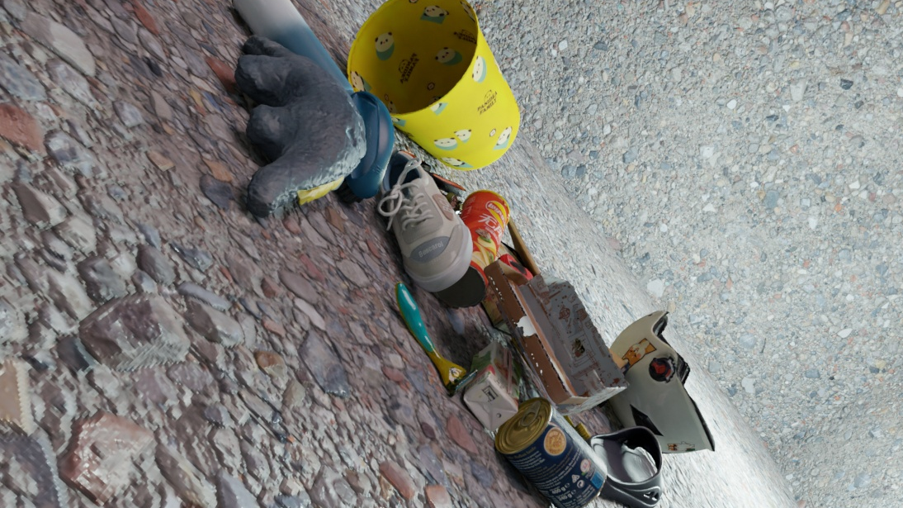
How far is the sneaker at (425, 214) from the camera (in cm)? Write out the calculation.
Edge pixels: (386, 174), (459, 280)
Physical span across the line of sight ≈ 15.9 cm
Span in the image = √((459 - 386)² + (280 - 174)²) = 129 px
Focal length ≈ 760 px
Depth = focal length × physical span / span in the image = 760 × 15.9 / 129 = 93.7 cm
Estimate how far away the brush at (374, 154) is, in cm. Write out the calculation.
Edge pixels: (366, 92), (359, 200)
Physical span across the line of sight ≈ 12.8 cm
Span in the image = √((366 - 359)² + (200 - 92)²) = 108 px
Depth = focal length × physical span / span in the image = 760 × 12.8 / 108 = 90.1 cm
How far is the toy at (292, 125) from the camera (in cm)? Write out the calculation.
Edge pixels: (266, 38), (266, 216)
Physical span across the line of sight ≈ 19.0 cm
Span in the image = 216 - 38 = 178 px
Depth = focal length × physical span / span in the image = 760 × 19.0 / 178 = 81.1 cm
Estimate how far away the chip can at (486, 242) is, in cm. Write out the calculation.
Edge pixels: (492, 191), (455, 308)
Physical span across the line of sight ≈ 16.5 cm
Span in the image = √((492 - 455)² + (308 - 191)²) = 123 px
Depth = focal length × physical span / span in the image = 760 × 16.5 / 123 = 102.0 cm
